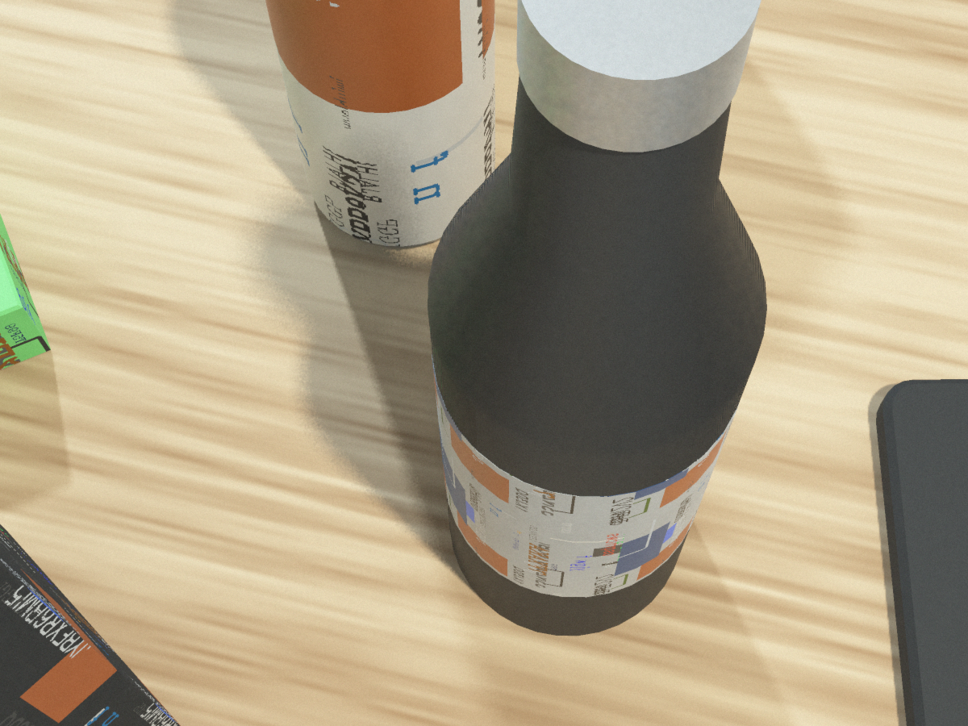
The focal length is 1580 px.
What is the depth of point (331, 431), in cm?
41.7
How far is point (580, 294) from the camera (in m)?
0.240
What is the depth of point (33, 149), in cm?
45.1
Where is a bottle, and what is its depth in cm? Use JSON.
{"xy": [596, 312], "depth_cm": 24.3}
